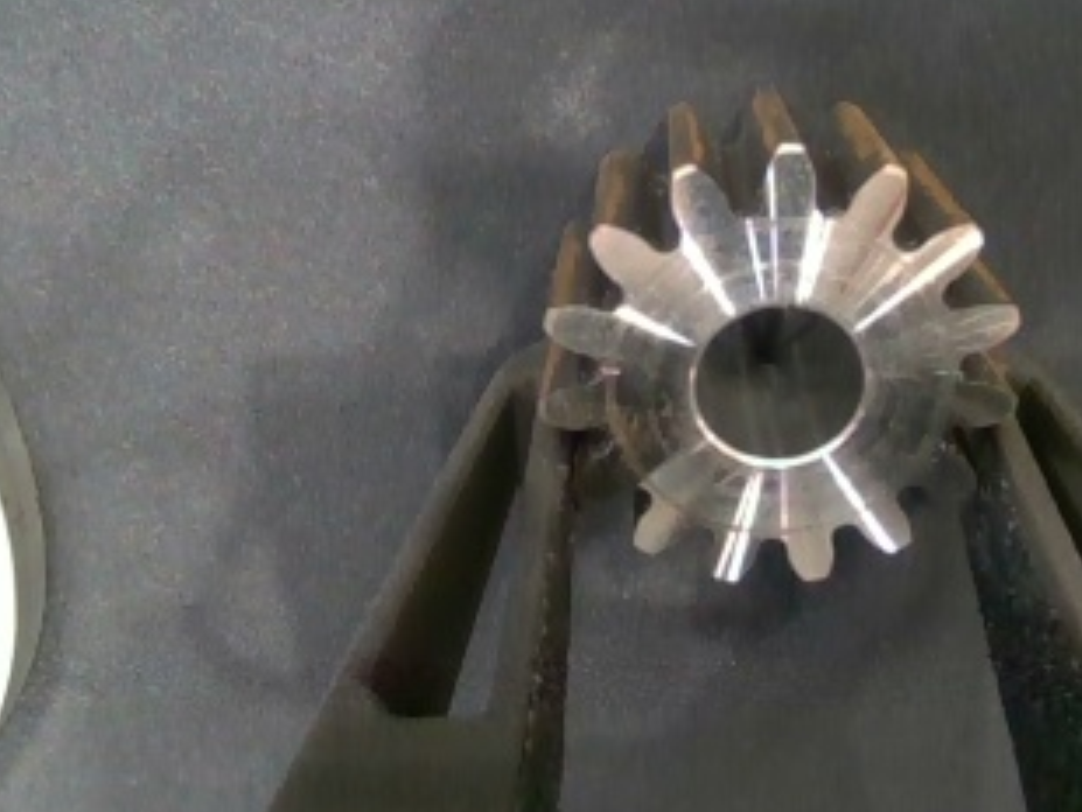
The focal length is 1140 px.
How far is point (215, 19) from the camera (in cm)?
11.2
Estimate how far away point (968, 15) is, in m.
0.11
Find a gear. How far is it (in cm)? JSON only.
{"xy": [775, 439], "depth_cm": 10.4}
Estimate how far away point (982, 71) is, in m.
0.11
